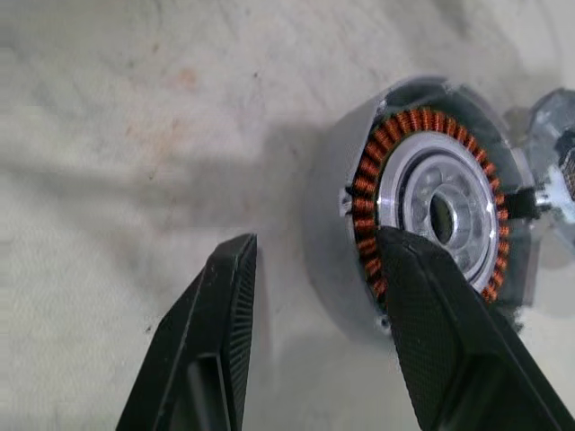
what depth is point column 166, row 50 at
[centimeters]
It's about 10.8 centimeters away.
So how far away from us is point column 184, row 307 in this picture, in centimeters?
Maybe 6.7 centimeters.
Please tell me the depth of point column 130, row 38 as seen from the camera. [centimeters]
It's 10.4 centimeters away.
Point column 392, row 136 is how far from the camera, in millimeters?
Depth: 111 millimeters.
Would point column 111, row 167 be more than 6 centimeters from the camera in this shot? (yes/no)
Yes
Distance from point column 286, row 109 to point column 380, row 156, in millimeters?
I get 38 millimeters.
